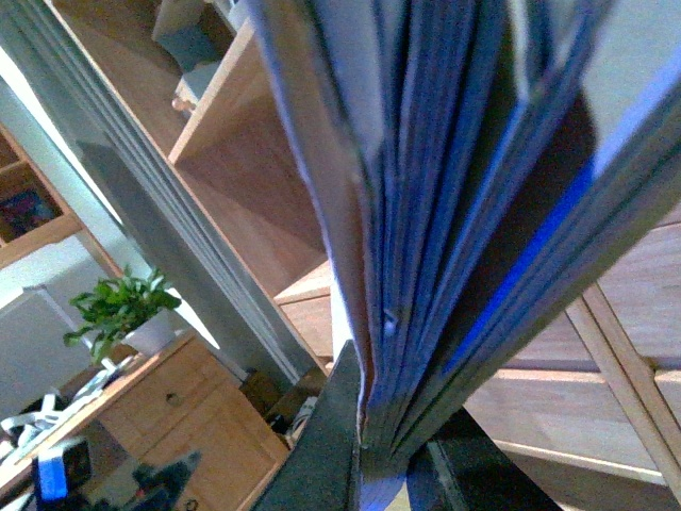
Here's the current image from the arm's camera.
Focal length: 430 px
What's the distance to pixel (99, 60) from the camera position, in millimeters? -> 826 mm
Which lies at a shorter distance from the camera: pixel (611, 352) or pixel (602, 242)? -> Pixel (602, 242)
Does pixel (448, 431) lie farther from the camera than pixel (144, 50)? Yes or no? -> No
